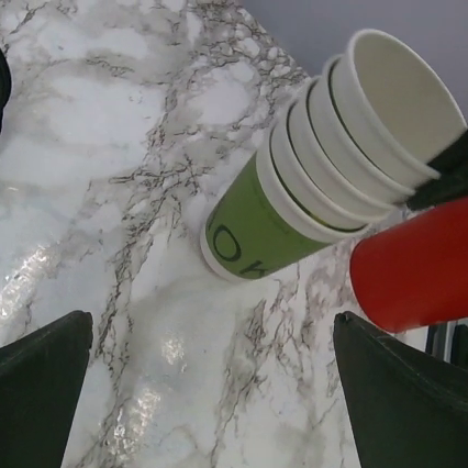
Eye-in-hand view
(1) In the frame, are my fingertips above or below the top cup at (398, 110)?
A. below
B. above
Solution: A
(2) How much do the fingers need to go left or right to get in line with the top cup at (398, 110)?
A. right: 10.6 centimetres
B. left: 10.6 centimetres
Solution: A
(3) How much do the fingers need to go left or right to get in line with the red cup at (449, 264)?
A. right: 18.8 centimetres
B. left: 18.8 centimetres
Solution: A
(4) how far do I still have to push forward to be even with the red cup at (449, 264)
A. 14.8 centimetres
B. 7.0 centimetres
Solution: A
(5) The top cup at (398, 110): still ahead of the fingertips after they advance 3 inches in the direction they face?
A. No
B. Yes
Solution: B
